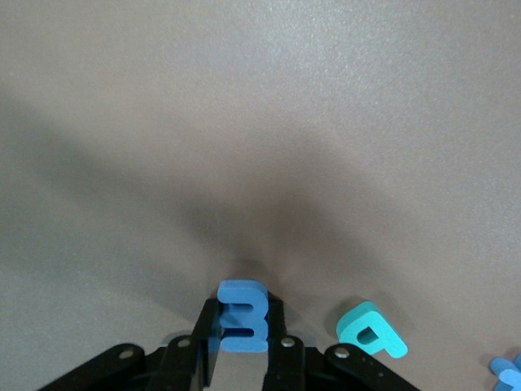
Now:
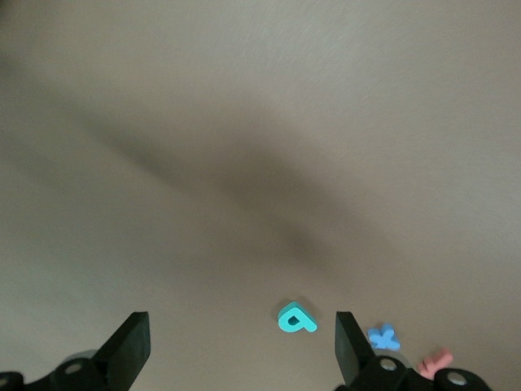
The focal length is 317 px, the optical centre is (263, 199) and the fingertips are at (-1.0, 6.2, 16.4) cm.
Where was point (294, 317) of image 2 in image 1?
[369, 329]
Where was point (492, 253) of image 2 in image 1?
out of view
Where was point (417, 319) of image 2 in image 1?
out of view
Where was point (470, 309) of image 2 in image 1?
out of view
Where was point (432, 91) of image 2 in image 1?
out of view
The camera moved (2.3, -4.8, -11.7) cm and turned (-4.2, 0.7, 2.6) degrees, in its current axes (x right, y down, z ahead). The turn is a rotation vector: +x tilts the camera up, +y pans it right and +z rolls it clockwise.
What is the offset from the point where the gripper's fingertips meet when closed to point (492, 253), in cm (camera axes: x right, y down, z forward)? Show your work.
In image 1: out of view, so can't triangulate
Estimated depth ≈ 25.4 cm
Right of the camera ≈ 18.7 cm
Down from the camera ≈ 4.4 cm
Offset = (right, down, depth) - fingertips = (18.7, 4.4, 25.4) - (-1.0, 6.2, 16.4) = (19.7, -1.8, 9.0) cm
Between the fingers? no
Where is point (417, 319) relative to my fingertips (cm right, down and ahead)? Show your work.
In image 1: out of view, so can't triangulate
Estimated depth ≈ 27.7 cm
Right of the camera ≈ 13.6 cm
Down from the camera ≈ 10.7 cm
Offset = (right, down, depth) - fingertips = (13.6, 10.7, 27.7) - (-1.0, 6.2, 16.4) = (14.6, 4.5, 11.3) cm
Between the fingers? no
